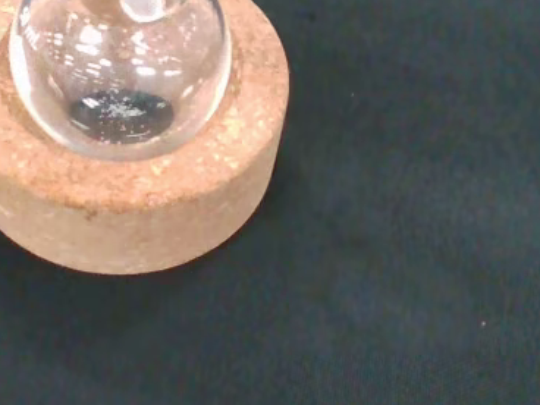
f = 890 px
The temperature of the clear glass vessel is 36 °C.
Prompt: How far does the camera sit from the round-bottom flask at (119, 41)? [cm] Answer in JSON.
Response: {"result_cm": 18.1}

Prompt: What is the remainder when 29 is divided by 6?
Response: The remainder is 5

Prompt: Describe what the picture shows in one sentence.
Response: A clear, rounded glass vessel sits in a round cork ring on a dark surface.

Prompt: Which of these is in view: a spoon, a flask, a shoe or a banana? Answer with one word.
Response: Flask

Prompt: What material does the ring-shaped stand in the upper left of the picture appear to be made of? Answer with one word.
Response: Cork

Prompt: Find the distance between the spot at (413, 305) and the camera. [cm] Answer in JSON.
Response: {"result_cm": 21.3}

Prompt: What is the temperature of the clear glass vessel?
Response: The clear glass vessel is at 36 °C.

